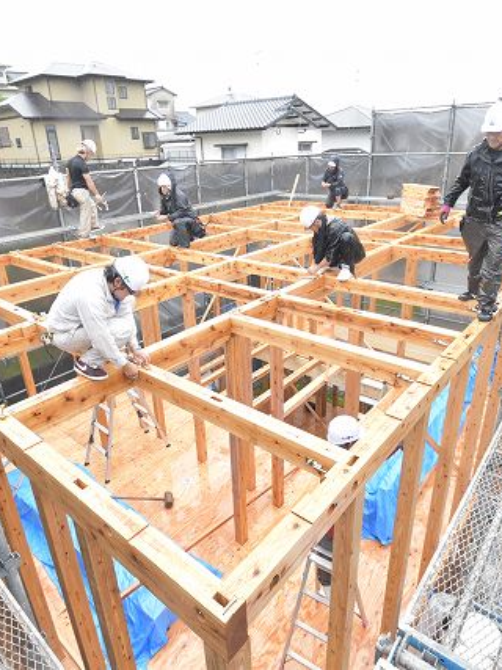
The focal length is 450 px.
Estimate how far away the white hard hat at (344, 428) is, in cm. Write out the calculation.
Opposite edges: (326, 430), (361, 430)
True size ≈ 29.3 cm
Apparent size = 361 - 326 = 35 px
Distance from the camera = focal length · true size / apparent size = 450 · 29.3 / 35 = 376.7 cm
